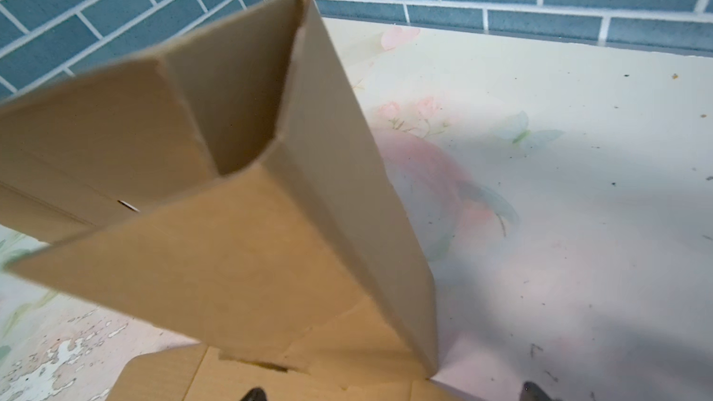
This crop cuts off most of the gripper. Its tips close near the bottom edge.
> What translation, sideways and vertical only, points the jaws at the paper box at pixel (264, 256)? Use mm.
27 mm to the left, 49 mm up.
